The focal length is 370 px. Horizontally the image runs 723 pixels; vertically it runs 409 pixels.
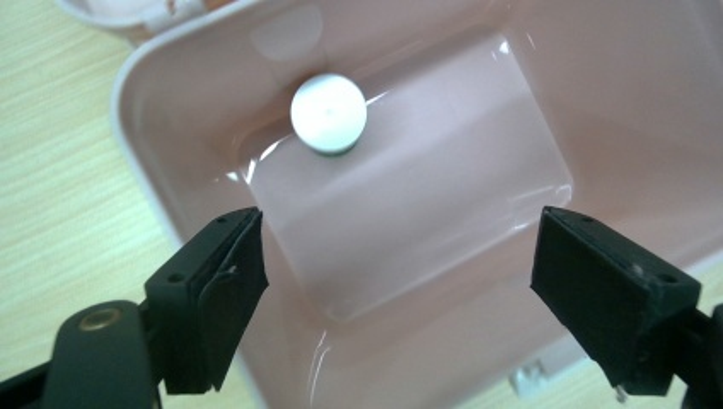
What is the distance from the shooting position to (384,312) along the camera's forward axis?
0.255m

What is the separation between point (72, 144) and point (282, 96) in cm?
13.8

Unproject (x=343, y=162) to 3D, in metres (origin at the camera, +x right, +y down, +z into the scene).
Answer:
(-0.012, -0.028, 0.251)

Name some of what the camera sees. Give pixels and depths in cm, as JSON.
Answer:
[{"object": "pink box floor", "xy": [410, 205], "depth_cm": 25.5}, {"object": "white cap", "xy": [329, 113], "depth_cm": 19.6}]

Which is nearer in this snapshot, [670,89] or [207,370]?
[207,370]

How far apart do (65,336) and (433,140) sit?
229mm

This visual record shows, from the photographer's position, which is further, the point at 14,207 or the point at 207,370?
the point at 14,207

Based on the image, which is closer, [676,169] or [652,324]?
[652,324]

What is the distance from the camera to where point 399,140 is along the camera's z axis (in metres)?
0.253

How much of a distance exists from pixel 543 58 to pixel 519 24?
0.029 metres

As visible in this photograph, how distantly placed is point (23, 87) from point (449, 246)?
0.295 m

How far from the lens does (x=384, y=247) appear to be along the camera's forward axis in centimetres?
25.5

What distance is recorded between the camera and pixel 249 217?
9.3 cm

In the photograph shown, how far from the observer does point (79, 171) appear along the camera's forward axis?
23.7cm

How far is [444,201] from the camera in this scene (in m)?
0.257

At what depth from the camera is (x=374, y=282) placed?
25.5 cm

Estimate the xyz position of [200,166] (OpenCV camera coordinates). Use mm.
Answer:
(-80, -19, 184)

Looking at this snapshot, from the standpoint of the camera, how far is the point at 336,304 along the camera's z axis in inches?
9.99
